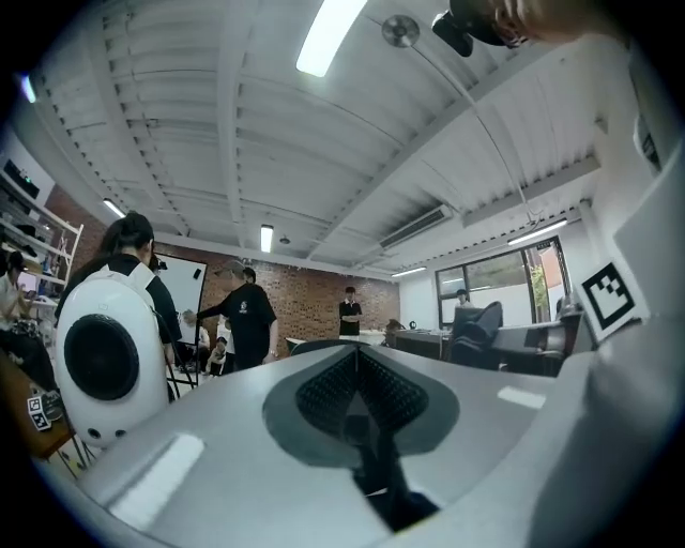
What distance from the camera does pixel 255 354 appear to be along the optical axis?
41.05 inches

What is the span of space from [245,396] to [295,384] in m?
0.02

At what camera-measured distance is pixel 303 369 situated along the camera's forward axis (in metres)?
0.07

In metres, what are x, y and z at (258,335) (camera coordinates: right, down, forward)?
(-0.663, 0.513, 1.087)

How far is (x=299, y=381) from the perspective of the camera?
0.210 feet

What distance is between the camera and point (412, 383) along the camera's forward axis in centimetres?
6.1

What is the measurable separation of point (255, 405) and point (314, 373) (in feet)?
0.11

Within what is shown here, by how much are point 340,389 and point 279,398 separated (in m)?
0.05

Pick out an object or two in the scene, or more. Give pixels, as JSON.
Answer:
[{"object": "brick wall", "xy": [310, 311]}]

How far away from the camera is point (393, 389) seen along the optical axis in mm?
73

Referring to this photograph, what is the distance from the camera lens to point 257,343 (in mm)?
1067

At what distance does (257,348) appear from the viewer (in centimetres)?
105.8

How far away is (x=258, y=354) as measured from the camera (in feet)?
3.45

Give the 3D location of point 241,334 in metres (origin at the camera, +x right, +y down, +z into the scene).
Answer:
(-0.794, 0.506, 1.052)

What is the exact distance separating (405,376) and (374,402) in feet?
0.15
